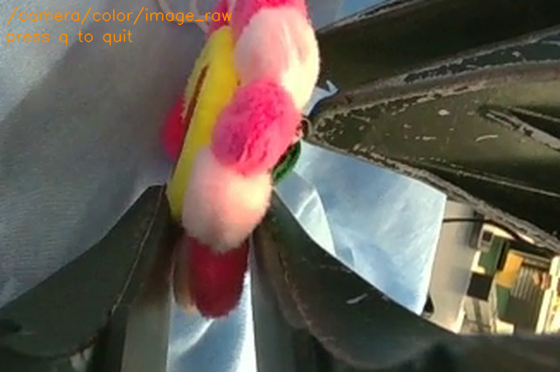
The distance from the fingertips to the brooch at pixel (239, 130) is 4.6 cm.
